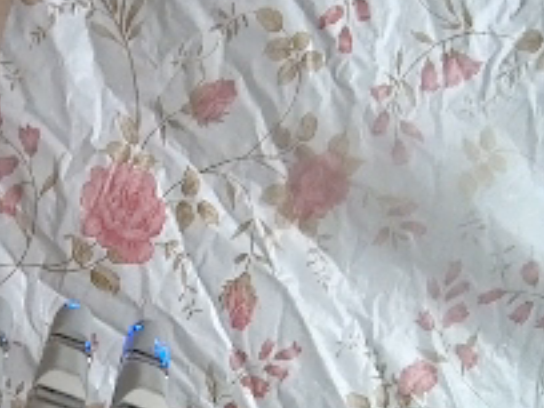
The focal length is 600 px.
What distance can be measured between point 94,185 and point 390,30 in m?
0.28

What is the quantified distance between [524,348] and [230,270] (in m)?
0.29

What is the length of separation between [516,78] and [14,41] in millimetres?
436

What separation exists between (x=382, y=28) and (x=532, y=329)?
0.956ft

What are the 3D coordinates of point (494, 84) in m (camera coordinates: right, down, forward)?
(0.180, -0.088, 0.623)

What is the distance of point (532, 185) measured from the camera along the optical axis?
0.64 metres

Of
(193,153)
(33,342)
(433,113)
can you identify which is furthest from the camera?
(433,113)

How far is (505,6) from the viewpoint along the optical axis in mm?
625

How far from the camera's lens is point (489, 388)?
0.62 metres

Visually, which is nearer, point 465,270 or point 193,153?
point 193,153

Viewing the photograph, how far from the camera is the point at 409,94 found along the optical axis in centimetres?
59.6

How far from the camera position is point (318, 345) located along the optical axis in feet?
1.85

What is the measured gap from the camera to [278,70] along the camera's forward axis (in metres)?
0.56

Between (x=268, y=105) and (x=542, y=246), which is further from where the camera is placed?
(x=542, y=246)

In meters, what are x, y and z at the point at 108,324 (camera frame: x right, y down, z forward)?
(-0.142, 0.095, 0.502)

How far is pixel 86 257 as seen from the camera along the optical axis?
50.0 centimetres

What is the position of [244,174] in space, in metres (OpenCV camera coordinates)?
(-0.029, -0.022, 0.559)

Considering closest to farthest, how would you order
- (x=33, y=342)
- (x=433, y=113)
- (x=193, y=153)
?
(x=33, y=342) < (x=193, y=153) < (x=433, y=113)

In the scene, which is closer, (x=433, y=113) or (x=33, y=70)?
(x=33, y=70)

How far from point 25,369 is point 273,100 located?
1.004 feet

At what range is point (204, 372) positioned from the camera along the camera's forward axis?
1.727ft

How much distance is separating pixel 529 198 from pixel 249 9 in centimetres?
29.9

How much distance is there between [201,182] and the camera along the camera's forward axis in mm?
547
